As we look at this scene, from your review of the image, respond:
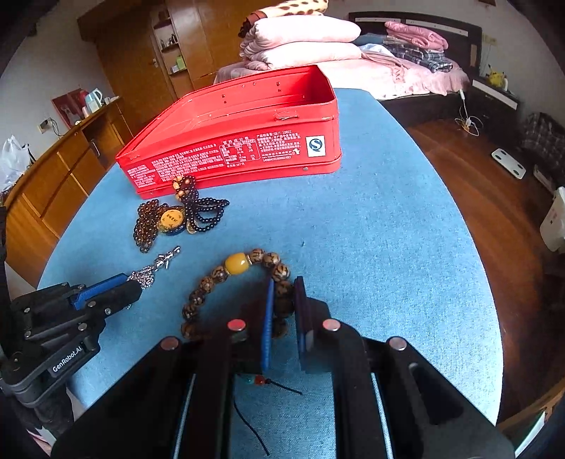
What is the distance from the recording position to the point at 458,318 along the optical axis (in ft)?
0.297

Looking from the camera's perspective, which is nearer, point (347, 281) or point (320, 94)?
point (347, 281)

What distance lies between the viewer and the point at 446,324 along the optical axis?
0.299 ft

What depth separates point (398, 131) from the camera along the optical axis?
229 mm

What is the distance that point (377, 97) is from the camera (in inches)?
35.60

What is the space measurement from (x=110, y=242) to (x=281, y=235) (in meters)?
0.204

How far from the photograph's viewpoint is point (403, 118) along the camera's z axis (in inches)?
42.59

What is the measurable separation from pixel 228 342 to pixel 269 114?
0.152 metres

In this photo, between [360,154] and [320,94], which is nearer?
[360,154]

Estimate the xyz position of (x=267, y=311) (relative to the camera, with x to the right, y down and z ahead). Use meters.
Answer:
(-0.006, 0.033, 0.085)

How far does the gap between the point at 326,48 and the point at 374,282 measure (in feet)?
4.193

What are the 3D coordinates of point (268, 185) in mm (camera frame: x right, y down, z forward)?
(-13, -42, 194)

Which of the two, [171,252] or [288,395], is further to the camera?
[171,252]

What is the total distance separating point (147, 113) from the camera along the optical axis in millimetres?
2767

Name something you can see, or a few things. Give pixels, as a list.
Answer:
- brown bead bracelet [219,273]
- chain [145,276]

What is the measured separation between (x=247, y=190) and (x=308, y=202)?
0.194ft

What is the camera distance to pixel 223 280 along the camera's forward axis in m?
0.137

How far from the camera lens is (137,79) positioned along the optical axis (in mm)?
2261
